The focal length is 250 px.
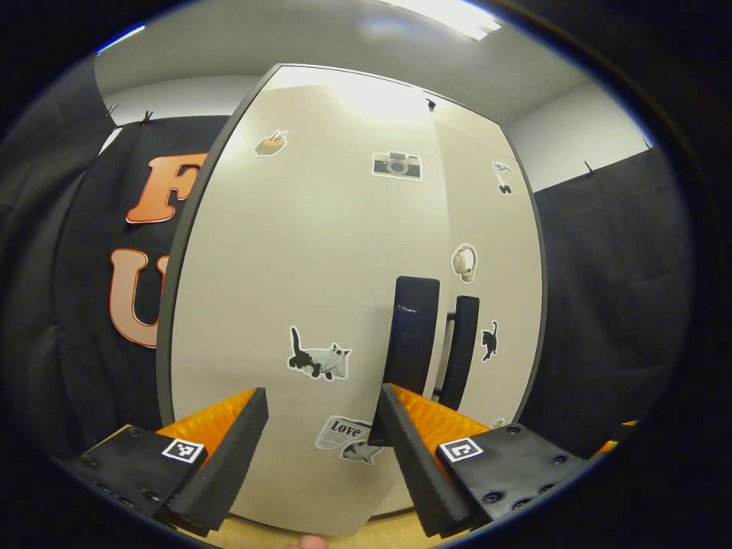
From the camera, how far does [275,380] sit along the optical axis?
192 millimetres

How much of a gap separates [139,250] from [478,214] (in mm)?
829

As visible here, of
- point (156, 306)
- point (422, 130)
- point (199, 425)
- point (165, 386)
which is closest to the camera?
point (199, 425)

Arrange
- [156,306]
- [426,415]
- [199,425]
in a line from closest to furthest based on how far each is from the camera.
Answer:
1. [199,425]
2. [426,415]
3. [156,306]

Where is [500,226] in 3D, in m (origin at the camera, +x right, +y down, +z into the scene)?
(0.199, -0.077, 0.312)

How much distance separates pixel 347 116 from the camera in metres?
0.281

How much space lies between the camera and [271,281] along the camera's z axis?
0.691ft

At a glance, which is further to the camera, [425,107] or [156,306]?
[156,306]

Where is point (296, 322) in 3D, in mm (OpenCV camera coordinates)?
(-61, 50, 208)

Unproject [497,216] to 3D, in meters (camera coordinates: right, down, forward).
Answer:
(0.197, -0.094, 0.315)

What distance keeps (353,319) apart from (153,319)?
2.132 ft

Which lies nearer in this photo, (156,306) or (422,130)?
(422,130)

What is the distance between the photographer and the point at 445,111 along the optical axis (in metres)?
0.363

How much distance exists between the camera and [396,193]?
26.1 centimetres

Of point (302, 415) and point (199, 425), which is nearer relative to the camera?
point (199, 425)

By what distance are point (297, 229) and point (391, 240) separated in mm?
94

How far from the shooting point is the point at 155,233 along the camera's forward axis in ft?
1.674

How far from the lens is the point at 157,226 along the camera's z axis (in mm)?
516

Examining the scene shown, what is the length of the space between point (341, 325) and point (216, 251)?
0.146 metres

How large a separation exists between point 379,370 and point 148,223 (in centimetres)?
77.2

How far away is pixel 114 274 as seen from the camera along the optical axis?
43.7cm

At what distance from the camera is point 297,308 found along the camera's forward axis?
0.693ft

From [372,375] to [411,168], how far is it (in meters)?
0.268
